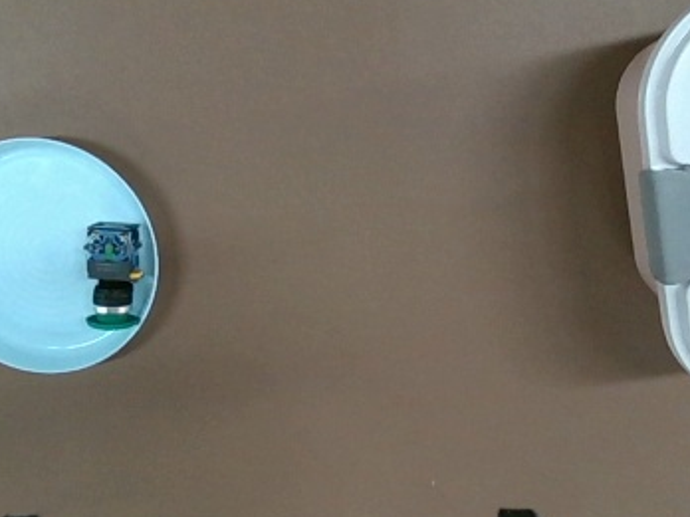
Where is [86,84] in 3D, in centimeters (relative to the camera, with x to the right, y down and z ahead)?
(-19.4, -13.1, 56.5)

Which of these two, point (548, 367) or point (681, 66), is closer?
point (681, 66)

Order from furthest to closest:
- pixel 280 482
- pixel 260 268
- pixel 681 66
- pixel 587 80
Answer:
1. pixel 280 482
2. pixel 260 268
3. pixel 587 80
4. pixel 681 66

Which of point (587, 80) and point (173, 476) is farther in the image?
point (173, 476)

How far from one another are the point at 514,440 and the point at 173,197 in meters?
0.330

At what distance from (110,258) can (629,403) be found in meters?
0.415

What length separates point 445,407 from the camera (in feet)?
2.021

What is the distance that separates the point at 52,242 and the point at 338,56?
10.37 inches

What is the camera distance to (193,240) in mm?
591

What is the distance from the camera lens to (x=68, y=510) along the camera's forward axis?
0.650 meters

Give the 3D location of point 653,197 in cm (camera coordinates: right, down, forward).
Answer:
(16.7, -3.4, 42.0)

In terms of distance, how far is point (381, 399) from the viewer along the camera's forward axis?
2.021 ft

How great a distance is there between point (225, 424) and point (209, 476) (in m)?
0.049

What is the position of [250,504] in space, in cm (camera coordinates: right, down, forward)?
(-7.9, 20.4, 64.2)

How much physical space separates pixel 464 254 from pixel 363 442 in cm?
17.4

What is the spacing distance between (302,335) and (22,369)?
9.12 inches

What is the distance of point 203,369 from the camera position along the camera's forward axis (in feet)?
2.019

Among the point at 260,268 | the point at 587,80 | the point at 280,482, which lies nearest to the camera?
the point at 587,80

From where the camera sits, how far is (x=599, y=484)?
24.68 inches

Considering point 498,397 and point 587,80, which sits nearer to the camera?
point 587,80

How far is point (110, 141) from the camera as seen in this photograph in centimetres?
57.5

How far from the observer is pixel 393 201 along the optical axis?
0.578 meters

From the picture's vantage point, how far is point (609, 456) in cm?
62.1
